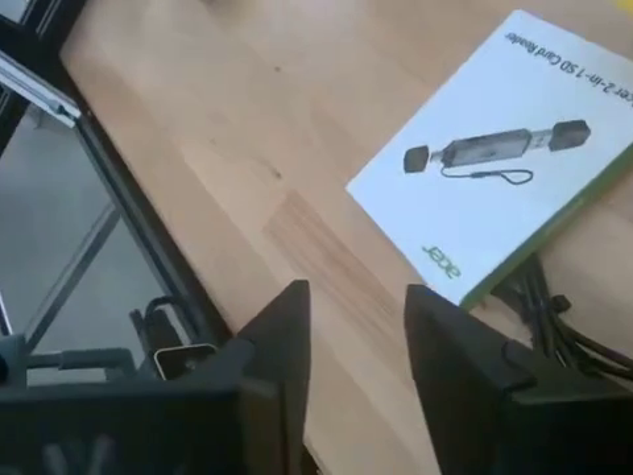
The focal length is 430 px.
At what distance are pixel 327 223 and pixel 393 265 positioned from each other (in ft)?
0.16

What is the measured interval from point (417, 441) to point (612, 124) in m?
0.16

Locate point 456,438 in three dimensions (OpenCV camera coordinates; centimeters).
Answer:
(2.6, 3.7, 7.8)

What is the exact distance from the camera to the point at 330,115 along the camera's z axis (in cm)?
26.6

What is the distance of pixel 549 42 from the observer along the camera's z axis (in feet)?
0.60

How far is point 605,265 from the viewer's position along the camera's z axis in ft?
0.56

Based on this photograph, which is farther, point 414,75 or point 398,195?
point 414,75

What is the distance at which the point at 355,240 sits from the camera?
24.0 centimetres

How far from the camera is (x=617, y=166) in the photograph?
0.16 metres

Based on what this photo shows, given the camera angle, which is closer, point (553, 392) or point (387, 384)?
point (553, 392)

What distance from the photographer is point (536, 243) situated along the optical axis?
170 mm

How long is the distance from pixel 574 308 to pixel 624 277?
0.02 m

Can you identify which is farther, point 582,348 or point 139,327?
point 139,327

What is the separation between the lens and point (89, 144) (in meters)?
0.42

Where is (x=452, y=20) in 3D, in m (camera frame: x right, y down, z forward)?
(0.074, -0.118, 0.231)

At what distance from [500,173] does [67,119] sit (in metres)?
0.42

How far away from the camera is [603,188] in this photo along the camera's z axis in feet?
0.54

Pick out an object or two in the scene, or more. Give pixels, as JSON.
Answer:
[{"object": "black cord", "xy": [555, 335]}]
